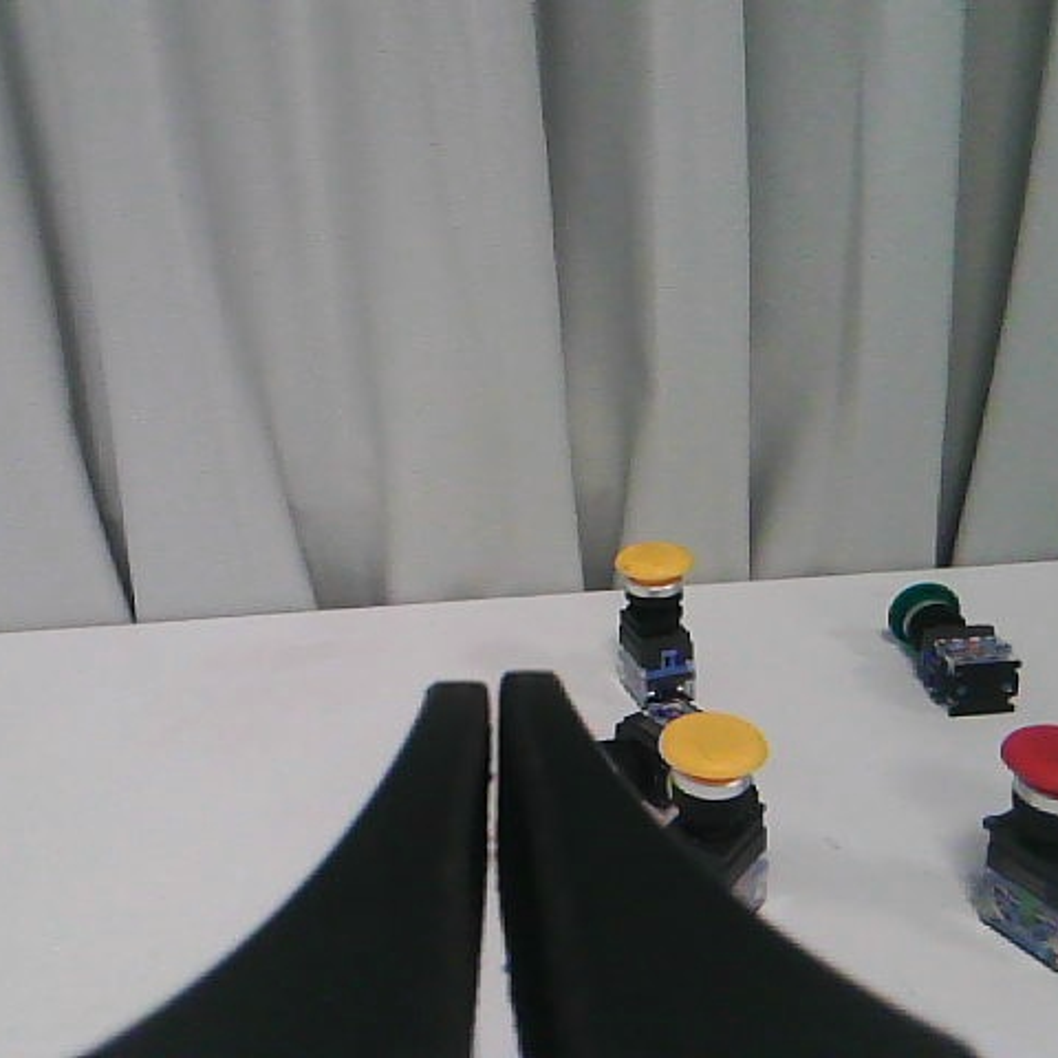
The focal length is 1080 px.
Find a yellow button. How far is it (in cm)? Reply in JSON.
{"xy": [710, 748], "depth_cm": 38.5}
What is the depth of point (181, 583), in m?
0.67
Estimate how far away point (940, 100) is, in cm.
56.8
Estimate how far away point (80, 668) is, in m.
0.64
